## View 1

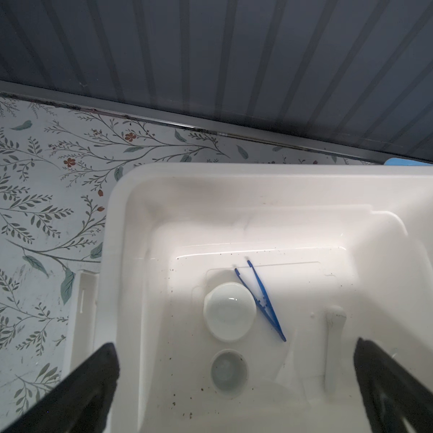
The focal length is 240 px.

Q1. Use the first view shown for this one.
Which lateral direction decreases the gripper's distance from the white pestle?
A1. right

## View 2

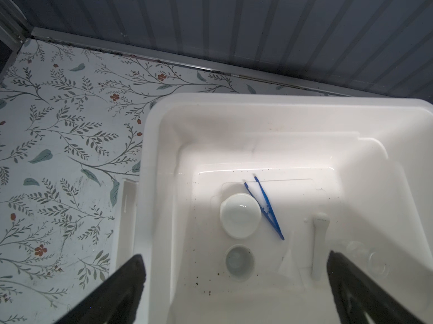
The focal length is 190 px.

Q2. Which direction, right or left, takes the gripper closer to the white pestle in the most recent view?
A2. right

